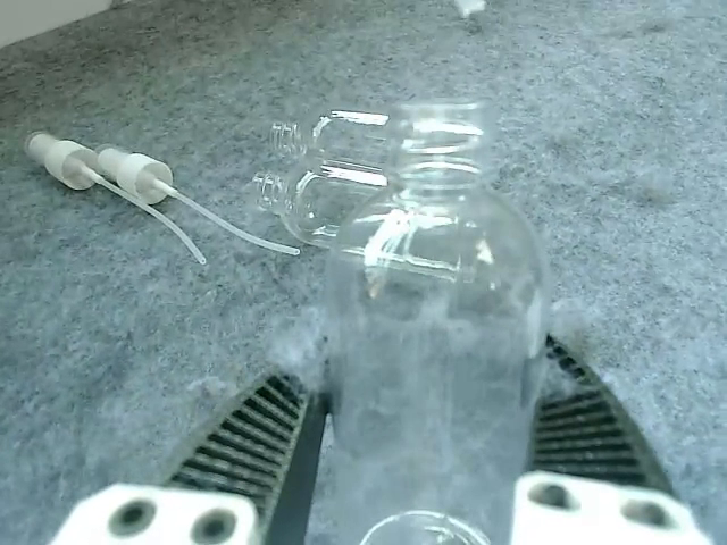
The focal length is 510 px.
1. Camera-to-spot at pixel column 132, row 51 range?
369 mm.
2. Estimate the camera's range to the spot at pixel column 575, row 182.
275 mm.
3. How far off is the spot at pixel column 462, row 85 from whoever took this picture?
335 mm.
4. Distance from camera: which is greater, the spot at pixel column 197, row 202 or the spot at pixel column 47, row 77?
The spot at pixel column 47, row 77.
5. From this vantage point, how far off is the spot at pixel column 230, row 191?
276 mm.
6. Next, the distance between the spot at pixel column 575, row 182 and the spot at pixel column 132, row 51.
314 mm.
